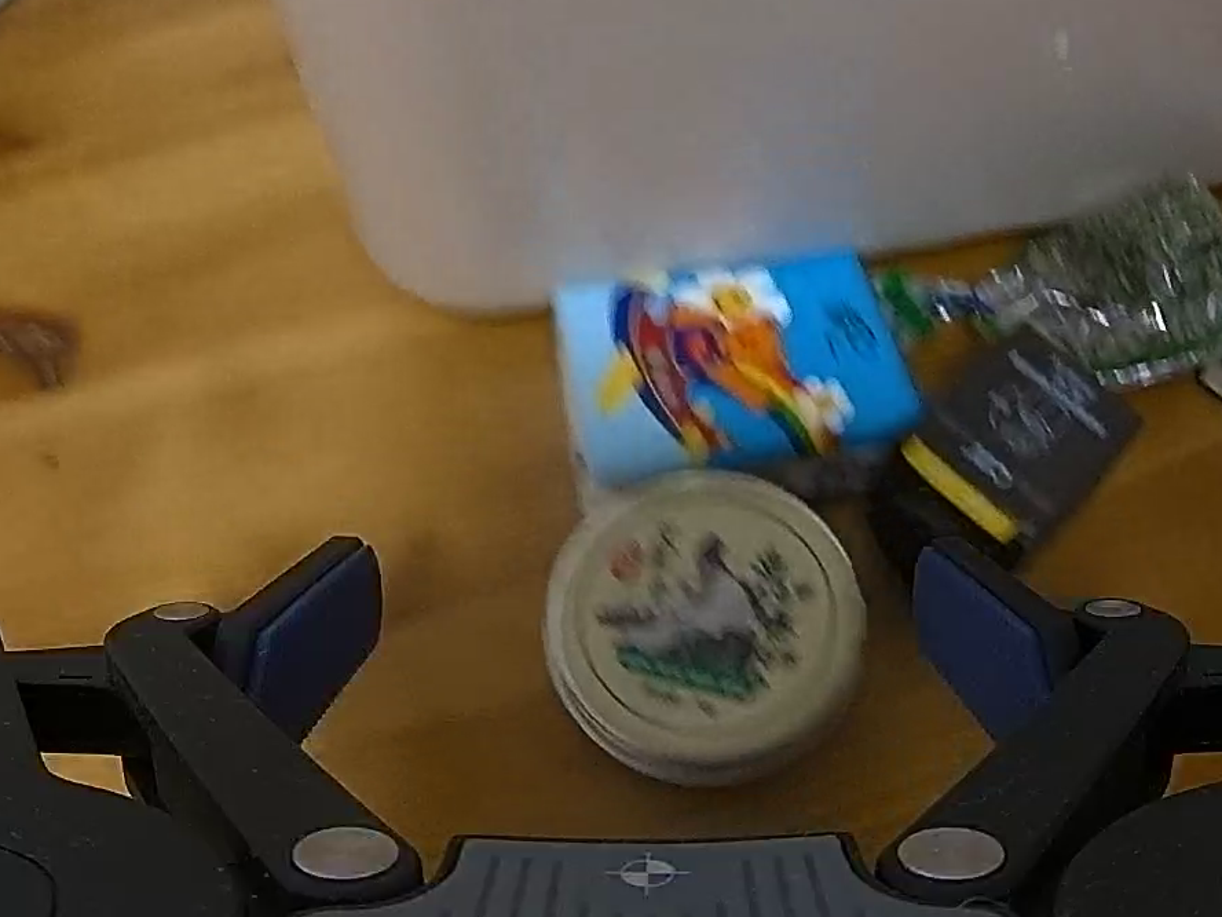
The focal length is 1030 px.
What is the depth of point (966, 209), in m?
0.218
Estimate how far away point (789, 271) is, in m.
0.209
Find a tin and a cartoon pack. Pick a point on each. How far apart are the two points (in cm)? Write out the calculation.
Tin: at (706, 627), depth ≈ 16.2 cm
Cartoon pack: at (738, 372), depth ≈ 19.2 cm
Offset across the image ≈ 4.1 cm
Depth offset = 19.2 − 16.2 = 3.0 cm
Total distance = √(offset across the image² + depth offset²) = √(4.1² + 3.0²) = 5.1 cm
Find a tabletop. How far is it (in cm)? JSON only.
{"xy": [36, 399], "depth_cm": 21.3}
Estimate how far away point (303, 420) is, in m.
0.211
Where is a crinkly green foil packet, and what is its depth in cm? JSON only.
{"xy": [1137, 269], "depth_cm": 20.1}
